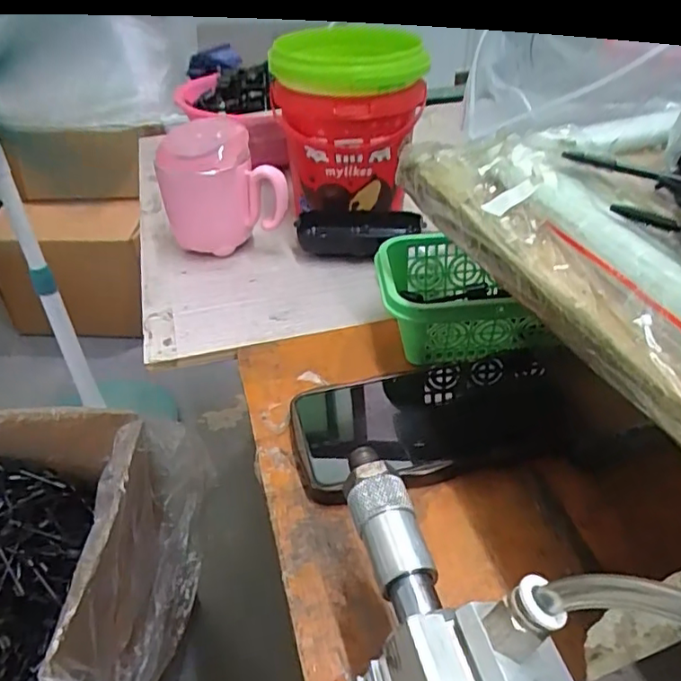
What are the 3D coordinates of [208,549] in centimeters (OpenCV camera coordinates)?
(-24.1, 38.2, 106.5)

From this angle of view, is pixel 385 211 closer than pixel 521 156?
No

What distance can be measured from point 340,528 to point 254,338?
173mm

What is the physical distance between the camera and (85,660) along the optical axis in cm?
54.3

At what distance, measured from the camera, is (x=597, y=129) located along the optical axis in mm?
312

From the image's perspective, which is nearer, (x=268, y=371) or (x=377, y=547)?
(x=377, y=547)

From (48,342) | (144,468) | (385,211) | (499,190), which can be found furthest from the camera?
(48,342)

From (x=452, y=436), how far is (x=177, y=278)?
25.7 centimetres

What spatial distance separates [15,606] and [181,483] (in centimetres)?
22.5

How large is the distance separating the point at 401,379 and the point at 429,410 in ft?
0.12

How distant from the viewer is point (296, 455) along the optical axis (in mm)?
334

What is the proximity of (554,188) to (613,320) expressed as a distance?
0.09 meters

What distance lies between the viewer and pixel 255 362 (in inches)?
15.72

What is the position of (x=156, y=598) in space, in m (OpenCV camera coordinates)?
(-0.220, 0.309, 0.698)

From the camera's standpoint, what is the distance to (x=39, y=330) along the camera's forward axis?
1636mm

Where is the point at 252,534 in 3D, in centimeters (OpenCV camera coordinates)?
(-16.4, 35.8, 107.8)

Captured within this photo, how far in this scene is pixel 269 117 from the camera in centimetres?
56.7

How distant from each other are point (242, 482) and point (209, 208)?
66.3 cm

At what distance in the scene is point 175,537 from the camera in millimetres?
731

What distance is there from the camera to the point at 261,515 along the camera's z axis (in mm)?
1079

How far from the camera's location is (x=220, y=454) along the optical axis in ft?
4.22

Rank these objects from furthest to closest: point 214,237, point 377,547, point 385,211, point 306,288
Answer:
point 214,237 → point 385,211 → point 306,288 → point 377,547

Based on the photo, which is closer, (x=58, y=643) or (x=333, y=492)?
(x=333, y=492)
